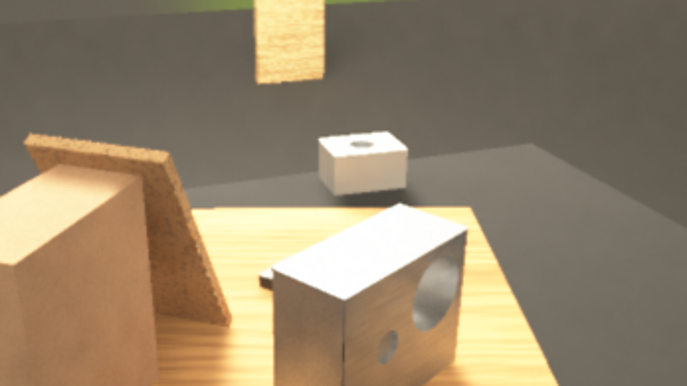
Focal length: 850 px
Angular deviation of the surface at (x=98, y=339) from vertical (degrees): 0
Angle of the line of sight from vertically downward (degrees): 67
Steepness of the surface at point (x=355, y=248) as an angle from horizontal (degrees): 0
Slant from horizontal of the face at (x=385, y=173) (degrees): 90
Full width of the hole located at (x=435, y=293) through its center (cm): 4.3
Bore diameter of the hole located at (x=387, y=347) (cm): 1.9
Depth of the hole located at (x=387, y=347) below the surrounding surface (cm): 0.3
